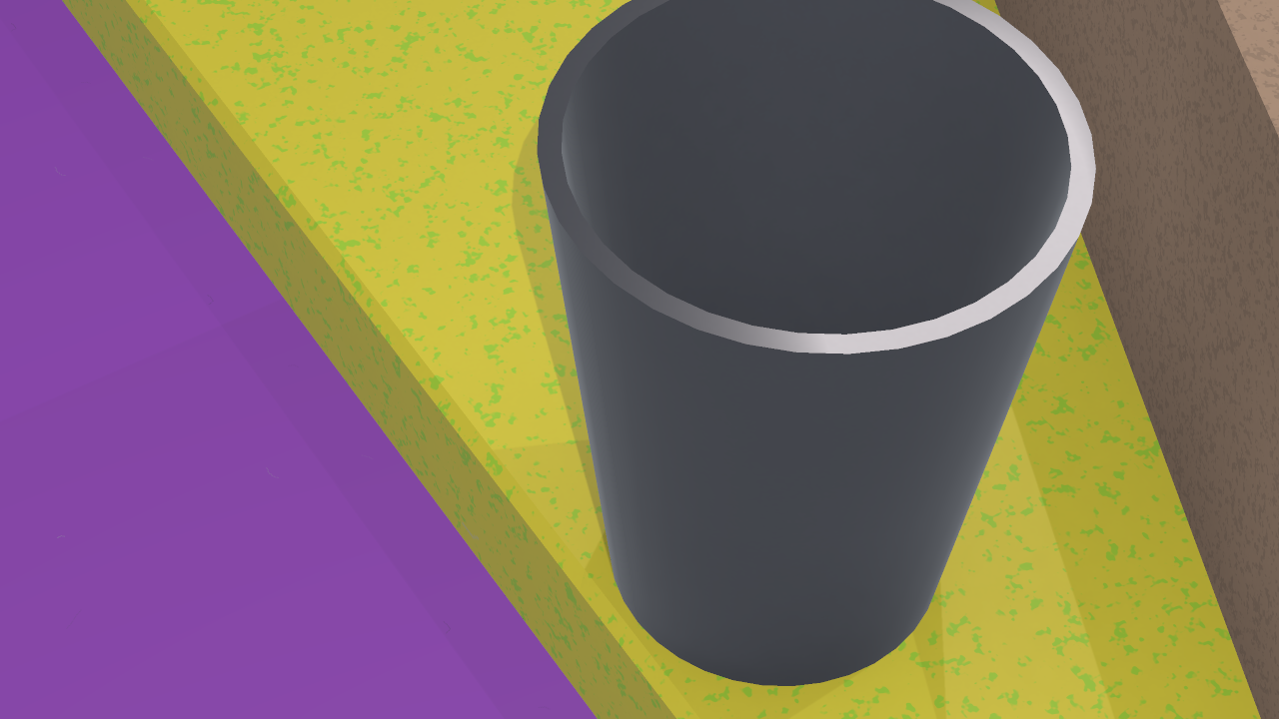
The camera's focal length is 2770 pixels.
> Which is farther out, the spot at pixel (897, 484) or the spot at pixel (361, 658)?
the spot at pixel (361, 658)
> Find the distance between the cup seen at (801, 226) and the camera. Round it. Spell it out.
thirty-nine centimetres
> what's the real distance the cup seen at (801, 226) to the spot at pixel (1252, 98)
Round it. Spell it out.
seven centimetres
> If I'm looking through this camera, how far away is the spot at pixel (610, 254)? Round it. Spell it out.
thirty-three centimetres
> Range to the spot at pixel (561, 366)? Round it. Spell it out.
forty-three centimetres
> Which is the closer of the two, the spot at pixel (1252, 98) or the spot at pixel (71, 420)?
the spot at pixel (1252, 98)
